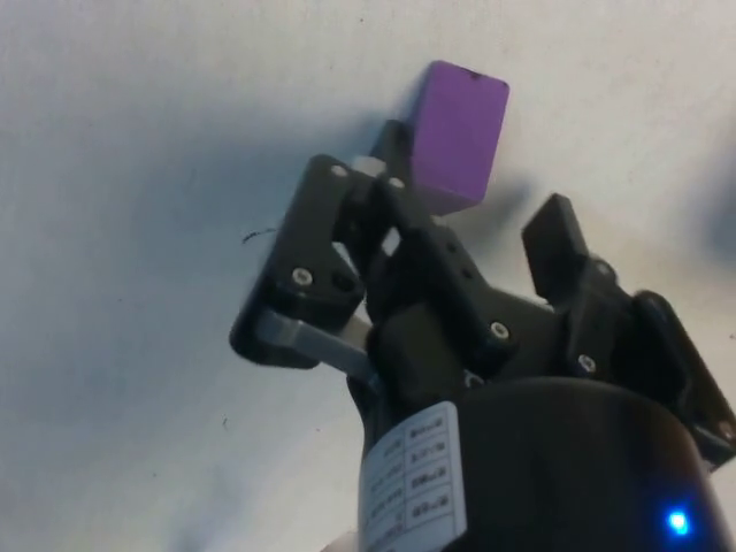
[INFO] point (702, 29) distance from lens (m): 0.230
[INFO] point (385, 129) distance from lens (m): 0.239
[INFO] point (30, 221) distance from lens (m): 0.278
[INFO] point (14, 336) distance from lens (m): 0.320
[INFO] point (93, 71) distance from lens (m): 0.237
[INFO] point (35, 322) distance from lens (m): 0.315
